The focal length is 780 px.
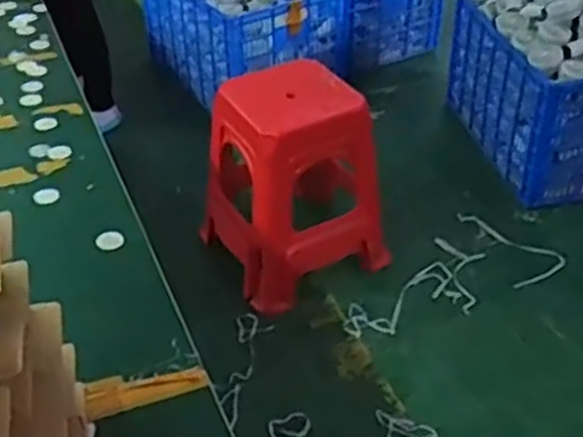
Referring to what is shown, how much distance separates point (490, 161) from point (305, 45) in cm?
62.7

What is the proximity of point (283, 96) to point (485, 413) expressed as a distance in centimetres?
78.0

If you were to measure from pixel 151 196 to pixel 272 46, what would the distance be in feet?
1.80

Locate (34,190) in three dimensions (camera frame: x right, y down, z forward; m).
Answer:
(-0.355, -0.039, 1.084)

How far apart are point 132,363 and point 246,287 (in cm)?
95.9

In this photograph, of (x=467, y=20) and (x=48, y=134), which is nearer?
(x=48, y=134)

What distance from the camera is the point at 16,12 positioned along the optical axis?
4.893 ft

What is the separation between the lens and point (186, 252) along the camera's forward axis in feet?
6.51

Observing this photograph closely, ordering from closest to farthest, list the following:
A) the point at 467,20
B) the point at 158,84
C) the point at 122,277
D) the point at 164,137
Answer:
the point at 122,277, the point at 467,20, the point at 164,137, the point at 158,84

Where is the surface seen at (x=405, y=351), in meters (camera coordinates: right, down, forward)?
(0.257, 0.300, 1.778)

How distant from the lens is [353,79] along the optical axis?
2.46 metres

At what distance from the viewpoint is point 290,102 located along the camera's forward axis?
1.69 m

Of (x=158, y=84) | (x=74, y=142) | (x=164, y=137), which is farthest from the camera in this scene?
(x=158, y=84)

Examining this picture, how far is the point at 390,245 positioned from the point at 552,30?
653mm

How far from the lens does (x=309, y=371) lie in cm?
166.3

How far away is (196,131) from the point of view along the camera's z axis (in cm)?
229.9

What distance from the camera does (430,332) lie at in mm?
1787

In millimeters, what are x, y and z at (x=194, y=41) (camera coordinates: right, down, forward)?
(-285, -522, 2302)

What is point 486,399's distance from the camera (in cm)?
167.2

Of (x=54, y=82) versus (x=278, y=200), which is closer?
(x=54, y=82)

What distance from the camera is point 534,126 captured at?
1952 millimetres

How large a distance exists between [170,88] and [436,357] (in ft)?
4.17

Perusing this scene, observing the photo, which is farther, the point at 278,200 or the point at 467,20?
the point at 467,20
